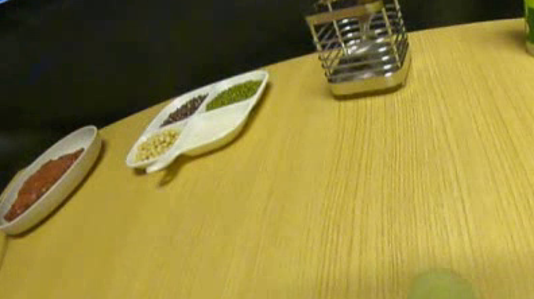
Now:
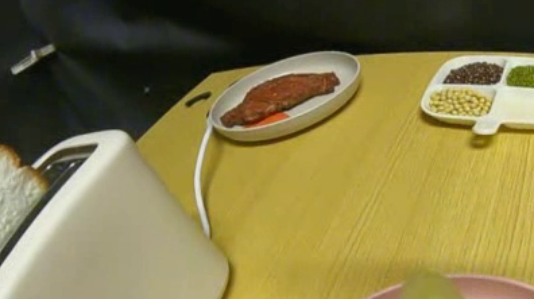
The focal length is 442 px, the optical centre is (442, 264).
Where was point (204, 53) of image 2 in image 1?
[4, 153]
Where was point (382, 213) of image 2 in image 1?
[83, 272]
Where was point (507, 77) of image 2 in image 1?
[207, 104]
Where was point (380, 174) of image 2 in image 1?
[90, 235]
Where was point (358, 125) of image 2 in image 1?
[88, 192]
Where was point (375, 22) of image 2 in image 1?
[118, 85]
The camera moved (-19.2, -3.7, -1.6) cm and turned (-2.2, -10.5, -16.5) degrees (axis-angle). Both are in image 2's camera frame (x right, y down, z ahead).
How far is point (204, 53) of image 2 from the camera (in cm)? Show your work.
In image 1: (4, 153)
Lens distortion: too large to triangulate
Depth ≈ 64.4 cm
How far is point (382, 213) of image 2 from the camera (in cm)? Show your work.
In image 1: (83, 272)
Lens distortion: too large to triangulate
Depth ≈ 35.4 cm
